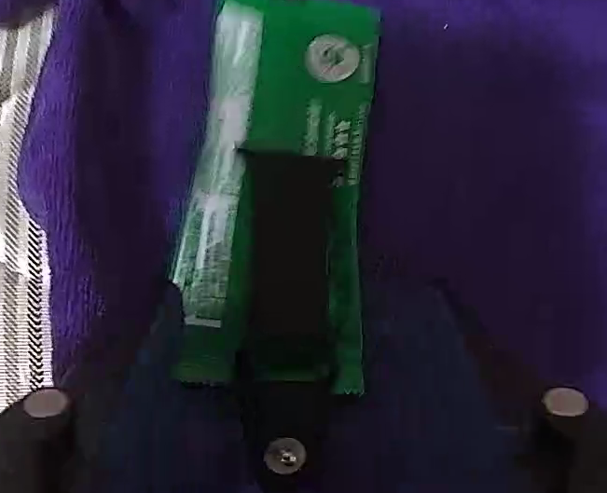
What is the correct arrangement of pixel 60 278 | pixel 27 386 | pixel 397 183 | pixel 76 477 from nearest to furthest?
pixel 76 477 < pixel 60 278 < pixel 27 386 < pixel 397 183

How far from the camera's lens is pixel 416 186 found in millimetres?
180

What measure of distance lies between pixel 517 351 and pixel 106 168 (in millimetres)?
133

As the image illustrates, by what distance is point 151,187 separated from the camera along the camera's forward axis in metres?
0.156

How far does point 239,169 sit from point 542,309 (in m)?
0.108

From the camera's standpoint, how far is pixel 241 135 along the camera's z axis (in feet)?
0.528

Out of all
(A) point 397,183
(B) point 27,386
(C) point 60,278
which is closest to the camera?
(C) point 60,278

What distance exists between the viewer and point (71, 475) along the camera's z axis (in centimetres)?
7.3

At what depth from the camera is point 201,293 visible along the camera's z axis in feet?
0.485

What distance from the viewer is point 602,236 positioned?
19.3cm

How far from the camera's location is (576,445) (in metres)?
0.072

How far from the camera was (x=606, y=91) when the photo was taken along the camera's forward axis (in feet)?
0.703

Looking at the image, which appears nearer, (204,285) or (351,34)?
(204,285)

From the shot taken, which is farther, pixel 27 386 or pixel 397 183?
pixel 397 183

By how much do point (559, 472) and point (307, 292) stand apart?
9.1cm

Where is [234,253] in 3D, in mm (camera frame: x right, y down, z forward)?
(-18, 2, 152)

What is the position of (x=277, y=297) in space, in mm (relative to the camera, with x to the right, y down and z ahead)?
(-7, 14, 151)

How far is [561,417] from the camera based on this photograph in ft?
0.257

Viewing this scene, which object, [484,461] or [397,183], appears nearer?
[484,461]

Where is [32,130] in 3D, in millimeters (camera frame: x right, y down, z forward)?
(-69, -27, 132)

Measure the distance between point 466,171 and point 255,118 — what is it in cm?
7.4

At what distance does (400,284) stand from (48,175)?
0.102 metres

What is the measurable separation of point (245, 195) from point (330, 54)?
0.057 metres
